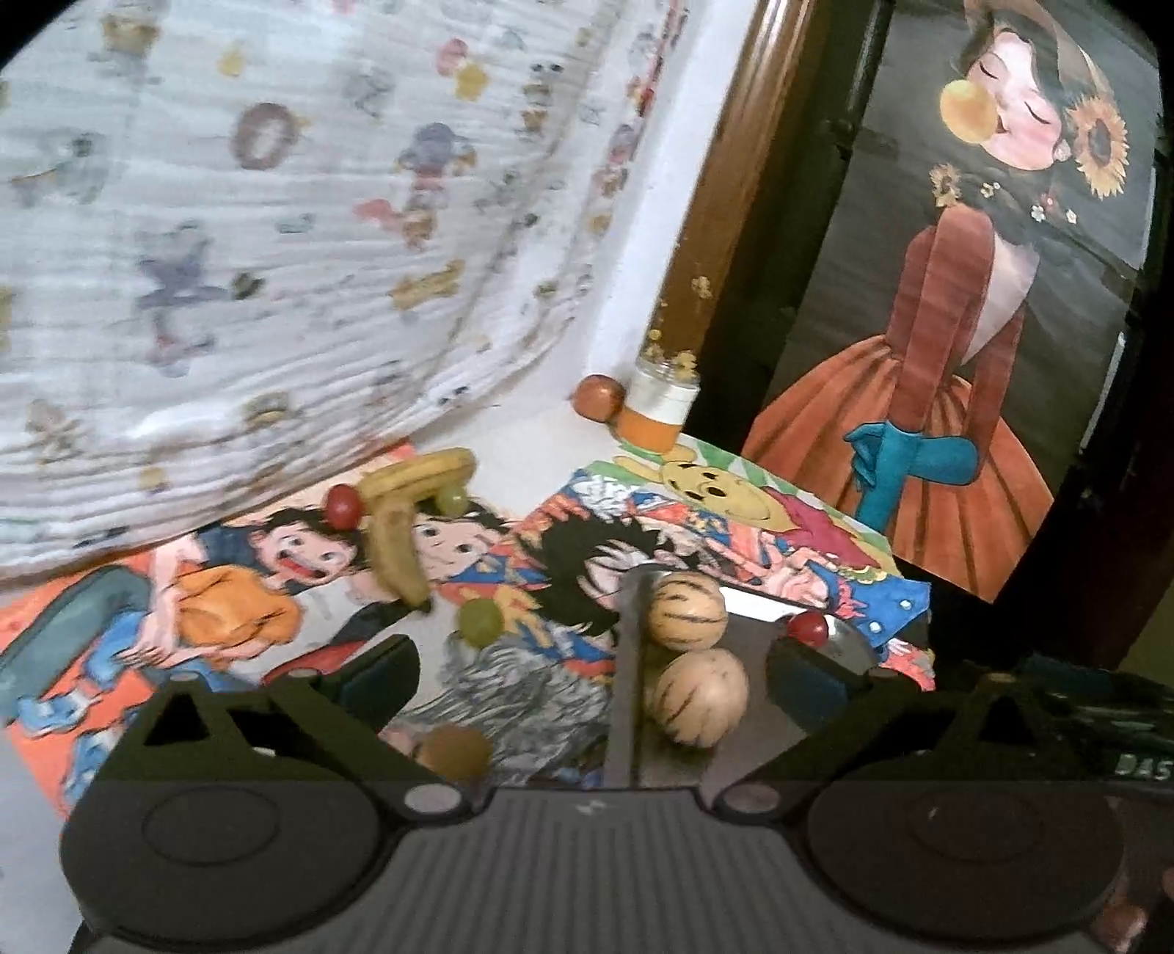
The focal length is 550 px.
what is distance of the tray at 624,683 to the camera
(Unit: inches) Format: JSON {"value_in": 11.2}
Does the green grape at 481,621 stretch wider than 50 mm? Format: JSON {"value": false}
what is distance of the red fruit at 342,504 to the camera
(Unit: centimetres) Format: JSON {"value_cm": 33.2}
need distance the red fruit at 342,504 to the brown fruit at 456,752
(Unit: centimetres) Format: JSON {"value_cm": 19.6}
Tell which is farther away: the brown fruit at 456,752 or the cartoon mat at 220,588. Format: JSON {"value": "cartoon mat"}
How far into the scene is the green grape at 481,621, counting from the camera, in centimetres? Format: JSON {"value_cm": 29.1}
